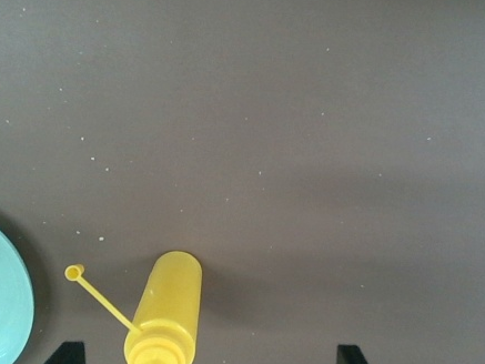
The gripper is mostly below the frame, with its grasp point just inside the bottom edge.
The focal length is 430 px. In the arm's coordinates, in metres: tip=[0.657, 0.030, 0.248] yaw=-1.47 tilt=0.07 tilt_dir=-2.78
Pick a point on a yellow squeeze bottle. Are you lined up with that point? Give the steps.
Yellow squeeze bottle: at (164, 312)
Spot straight below the gripper: (225, 213)
Error right in the image ≈ -0.042 m
Error up in the image ≈ -0.044 m
Image right, in the arm's axes = (cos(yaw), sin(yaw)) = (cos(-1.47), sin(-1.47)) = (0.101, -0.995)
Image up, in the arm's axes = (-sin(yaw), cos(yaw)) = (0.995, 0.101)
Move = error right · image right + error up · image up = -0.042 · (0.101, -0.995) + (-0.044) · (0.995, 0.101) = (-0.048, 0.037) m
Goal = tip + move = (0.657, 0.030) + (-0.048, 0.037) = (0.609, 0.067) m
Distance to move = √((-0.048)² + 0.037²) = 0.061 m
Lined up (within 0.02 m)? 0.061 ≥ 0.02, so no
